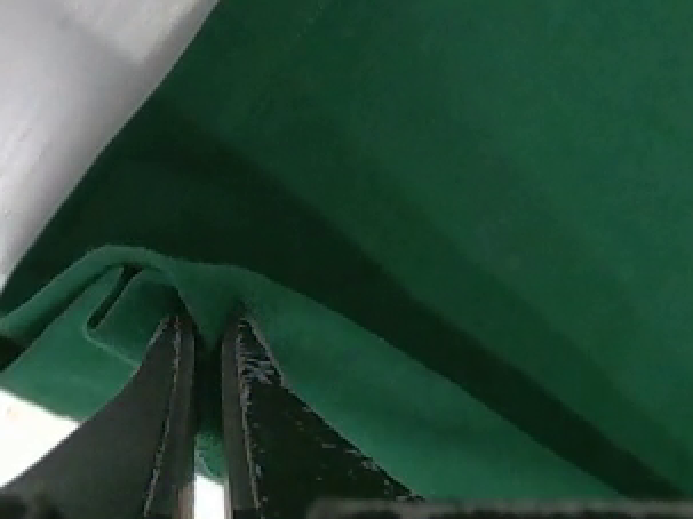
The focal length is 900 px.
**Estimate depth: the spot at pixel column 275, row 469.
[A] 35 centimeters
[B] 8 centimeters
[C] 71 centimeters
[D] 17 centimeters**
[B] 8 centimeters

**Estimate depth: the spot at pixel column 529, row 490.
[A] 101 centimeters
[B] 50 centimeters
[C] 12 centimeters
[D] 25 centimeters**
[D] 25 centimeters

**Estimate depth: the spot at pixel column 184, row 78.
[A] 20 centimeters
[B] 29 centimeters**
[A] 20 centimeters

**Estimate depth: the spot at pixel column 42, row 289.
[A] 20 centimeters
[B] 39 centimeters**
[A] 20 centimeters

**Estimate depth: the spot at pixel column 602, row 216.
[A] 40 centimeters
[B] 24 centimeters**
[B] 24 centimeters

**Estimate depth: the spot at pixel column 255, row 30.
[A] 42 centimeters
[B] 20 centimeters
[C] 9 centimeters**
[B] 20 centimeters

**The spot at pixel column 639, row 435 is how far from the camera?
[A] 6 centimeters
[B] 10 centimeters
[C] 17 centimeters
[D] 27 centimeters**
[D] 27 centimeters

